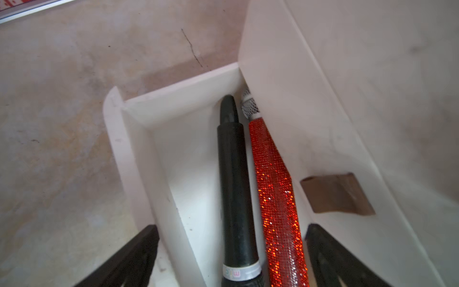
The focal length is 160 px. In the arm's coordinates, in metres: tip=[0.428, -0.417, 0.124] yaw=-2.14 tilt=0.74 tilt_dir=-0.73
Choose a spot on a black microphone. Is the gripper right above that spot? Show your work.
Black microphone: pixel (241, 262)
Going straight down, the gripper lands at: (221, 213)
Gap right in the image ≈ 0.017 m
Gap up in the image ≈ -0.038 m
Image right, in the arm's axes = (cos(yaw), sin(yaw)) = (cos(-2.14), sin(-2.14)) = (-0.539, -0.842)
Image up, in the arm's axes = (-sin(yaw), cos(yaw)) = (0.842, -0.539)
Move = gap right * image right + gap up * image up = 0.017 * (-0.539, -0.842) + (-0.038) * (0.842, -0.539) = (-0.041, 0.006) m
Goal = tip + move = (0.428, -0.417) + (-0.041, 0.006) = (0.387, -0.411) m
Distance to move = sqrt((-0.041)^2 + 0.006^2) = 0.041 m
Lined up (within 0.02 m)? 0.041 >= 0.02, so no
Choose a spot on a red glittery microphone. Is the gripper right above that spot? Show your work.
Red glittery microphone: pixel (279, 216)
Going straight down, the gripper lands at: (221, 213)
Gap right in the image ≈ 0.057 m
Gap up in the image ≈ -0.002 m
Image right, in the arm's axes = (cos(yaw), sin(yaw)) = (cos(-2.14), sin(-2.14)) = (-0.539, -0.842)
Image up, in the arm's axes = (-sin(yaw), cos(yaw)) = (0.842, -0.539)
Move = gap right * image right + gap up * image up = 0.057 * (-0.539, -0.842) + (-0.002) * (0.842, -0.539) = (-0.032, -0.047) m
Goal = tip + move = (0.428, -0.417) + (-0.032, -0.047) = (0.396, -0.464) m
Distance to move = sqrt((-0.032)^2 + (-0.047)^2) = 0.057 m
Lined up (within 0.02 m)? 0.057 >= 0.02, so no
